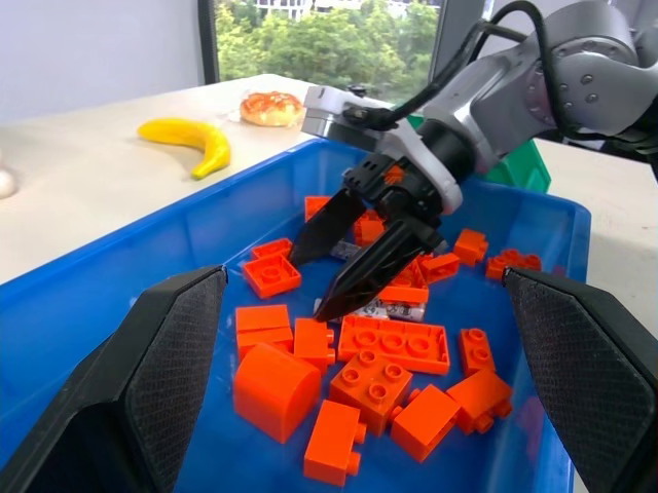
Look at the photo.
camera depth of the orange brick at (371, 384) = 7.6 inches
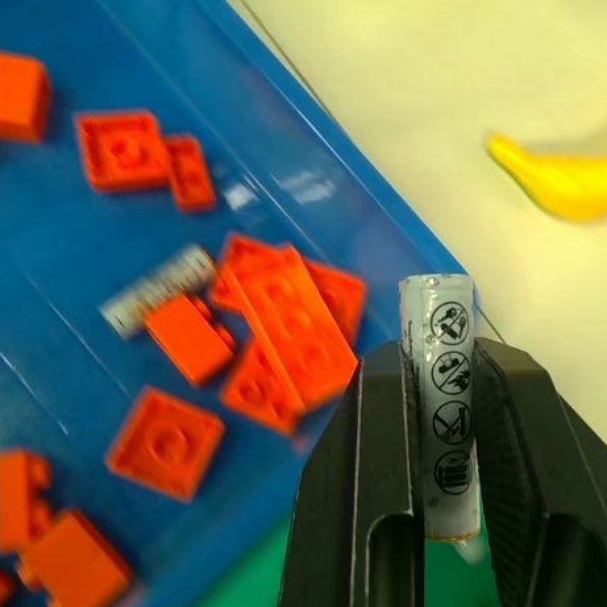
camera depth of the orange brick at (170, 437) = 7.5 inches
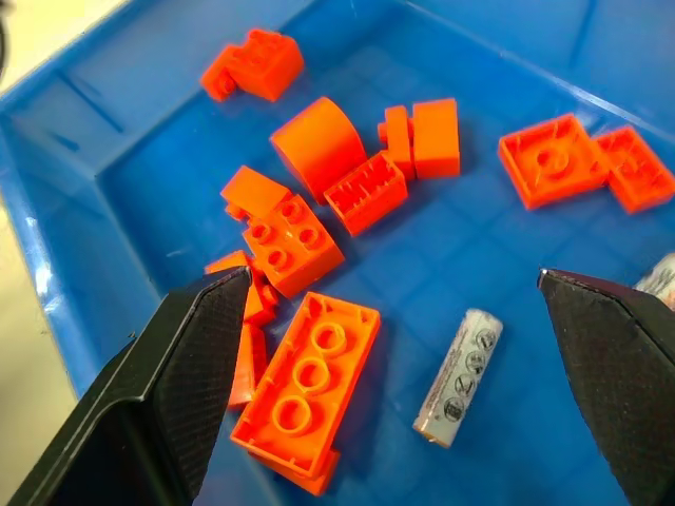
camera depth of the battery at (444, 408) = 5.4 inches
